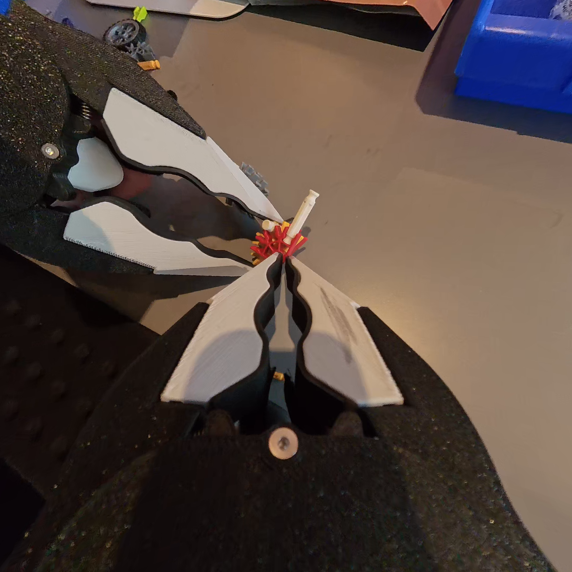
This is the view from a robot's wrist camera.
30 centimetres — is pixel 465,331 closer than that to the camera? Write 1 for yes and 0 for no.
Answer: 1
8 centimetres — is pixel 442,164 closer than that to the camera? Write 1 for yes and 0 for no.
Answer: 0
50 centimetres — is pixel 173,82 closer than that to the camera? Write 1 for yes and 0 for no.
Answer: 1
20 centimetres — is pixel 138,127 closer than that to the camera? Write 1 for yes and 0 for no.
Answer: 1
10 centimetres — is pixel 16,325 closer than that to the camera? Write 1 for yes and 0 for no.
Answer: 0
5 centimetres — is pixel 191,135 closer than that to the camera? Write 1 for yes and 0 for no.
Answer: 0
